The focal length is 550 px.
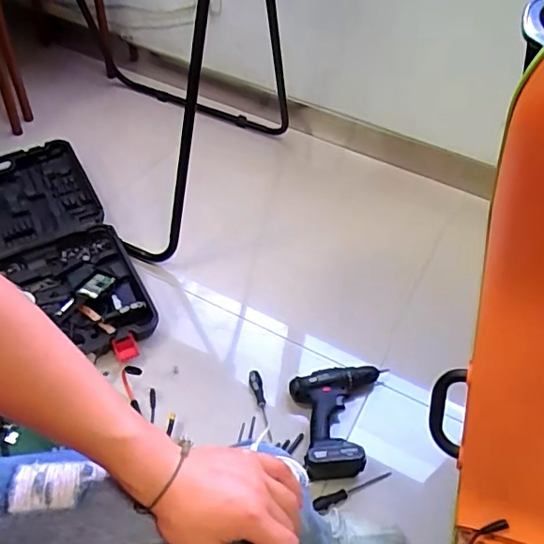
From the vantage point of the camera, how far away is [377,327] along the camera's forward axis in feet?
6.20

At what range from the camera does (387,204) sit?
62.88 inches

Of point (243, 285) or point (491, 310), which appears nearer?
point (491, 310)

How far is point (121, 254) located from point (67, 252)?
0.394 ft

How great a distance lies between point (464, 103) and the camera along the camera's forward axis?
43.98 inches

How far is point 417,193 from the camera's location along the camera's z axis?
1526 millimetres

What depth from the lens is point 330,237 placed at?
1814mm

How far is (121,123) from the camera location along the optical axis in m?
1.71

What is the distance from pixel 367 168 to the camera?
5.090 feet

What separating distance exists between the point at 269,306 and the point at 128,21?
3.619 ft

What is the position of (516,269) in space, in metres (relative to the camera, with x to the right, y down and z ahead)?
(0.252, -0.002, 0.567)

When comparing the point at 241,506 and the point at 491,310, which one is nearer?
the point at 241,506

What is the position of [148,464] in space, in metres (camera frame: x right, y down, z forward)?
(-0.096, 0.151, 0.430)

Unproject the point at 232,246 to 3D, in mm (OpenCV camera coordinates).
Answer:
(-151, -98, 2079)

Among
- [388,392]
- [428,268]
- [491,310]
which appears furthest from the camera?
[428,268]

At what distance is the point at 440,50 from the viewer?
2.851 feet

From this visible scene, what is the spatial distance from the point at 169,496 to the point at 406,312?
56.41 inches

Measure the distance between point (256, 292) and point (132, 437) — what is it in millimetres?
1714

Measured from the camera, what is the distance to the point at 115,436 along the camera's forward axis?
0.43m

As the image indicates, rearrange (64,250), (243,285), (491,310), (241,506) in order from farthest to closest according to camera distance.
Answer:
1. (243,285)
2. (64,250)
3. (491,310)
4. (241,506)

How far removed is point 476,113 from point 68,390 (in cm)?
102.7

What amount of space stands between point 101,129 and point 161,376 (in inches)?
38.42

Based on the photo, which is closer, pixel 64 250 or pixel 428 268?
pixel 64 250
